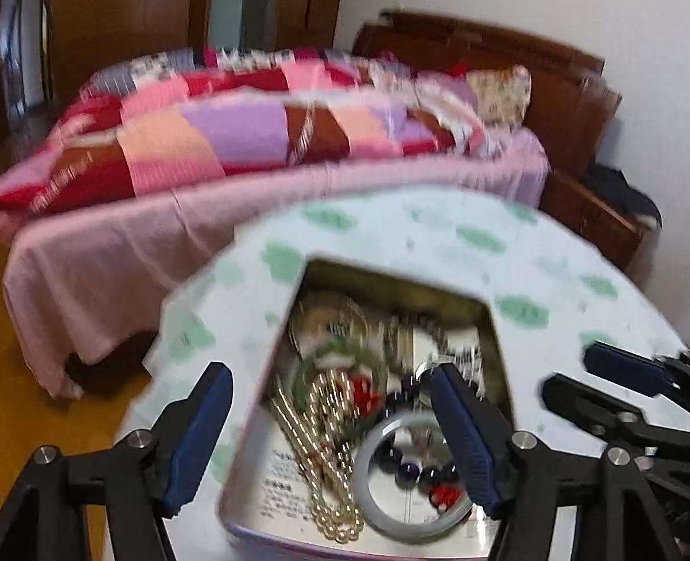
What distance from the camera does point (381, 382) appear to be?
21.5 cm

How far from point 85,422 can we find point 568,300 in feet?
3.424

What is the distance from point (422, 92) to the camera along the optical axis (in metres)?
1.306

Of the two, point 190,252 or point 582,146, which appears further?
point 582,146

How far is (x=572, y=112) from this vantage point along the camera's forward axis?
4.118ft

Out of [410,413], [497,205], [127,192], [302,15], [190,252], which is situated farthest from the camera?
[302,15]

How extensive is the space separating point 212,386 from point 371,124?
40.20 inches

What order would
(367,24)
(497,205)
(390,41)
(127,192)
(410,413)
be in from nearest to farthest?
(410,413), (497,205), (127,192), (390,41), (367,24)

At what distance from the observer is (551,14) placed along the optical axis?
4.161 ft

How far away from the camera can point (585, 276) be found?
39.5cm

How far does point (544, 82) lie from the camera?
1.334 meters

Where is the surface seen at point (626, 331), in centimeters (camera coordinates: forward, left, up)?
(32.5, -34.3, -6.3)

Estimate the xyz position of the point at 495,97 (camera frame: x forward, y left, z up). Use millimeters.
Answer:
(1412, -725, 863)

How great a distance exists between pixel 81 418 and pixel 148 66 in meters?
1.612

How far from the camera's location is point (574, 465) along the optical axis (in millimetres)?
65

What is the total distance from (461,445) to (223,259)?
0.895 feet

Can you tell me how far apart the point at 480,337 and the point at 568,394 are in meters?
0.138

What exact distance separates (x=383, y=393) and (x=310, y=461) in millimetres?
62

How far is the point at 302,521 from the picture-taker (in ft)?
0.490

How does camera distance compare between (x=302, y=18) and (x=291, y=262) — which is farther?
(x=302, y=18)

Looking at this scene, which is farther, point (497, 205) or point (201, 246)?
point (201, 246)

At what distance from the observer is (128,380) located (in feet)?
2.653

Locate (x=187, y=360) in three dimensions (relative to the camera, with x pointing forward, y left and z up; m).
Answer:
(0.222, 0.108, -0.056)
